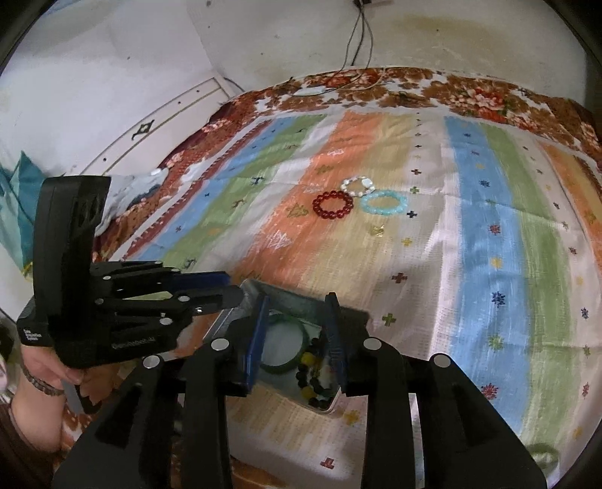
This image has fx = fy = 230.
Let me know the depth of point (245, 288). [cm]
24.3 centimetres.
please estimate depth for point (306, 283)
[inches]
11.8 inches.
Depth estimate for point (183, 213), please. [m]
0.523 metres.
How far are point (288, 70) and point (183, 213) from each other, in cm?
96.0 centimetres.
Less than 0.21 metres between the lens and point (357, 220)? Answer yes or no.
No.
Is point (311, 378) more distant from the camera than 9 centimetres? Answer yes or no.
Yes.
